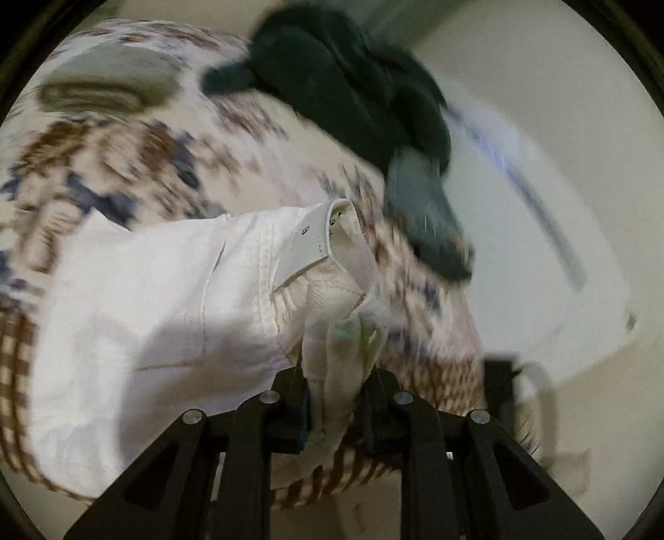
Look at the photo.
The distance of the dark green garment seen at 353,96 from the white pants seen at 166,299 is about 684 mm.
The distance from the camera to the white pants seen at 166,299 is 163 mm.
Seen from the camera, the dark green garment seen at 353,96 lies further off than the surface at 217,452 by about 501 mm.
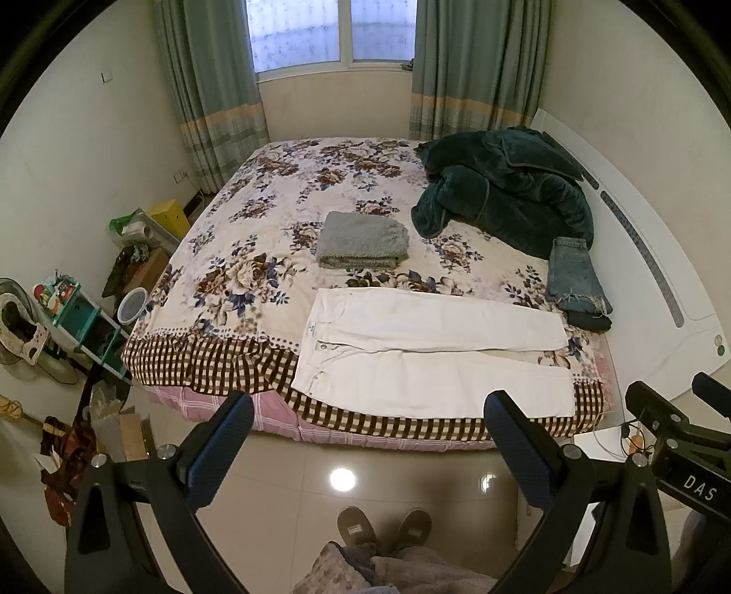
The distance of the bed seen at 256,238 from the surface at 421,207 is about 698 mm.
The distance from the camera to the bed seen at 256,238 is 1057 mm.
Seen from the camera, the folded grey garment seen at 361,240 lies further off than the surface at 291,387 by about 233 mm.
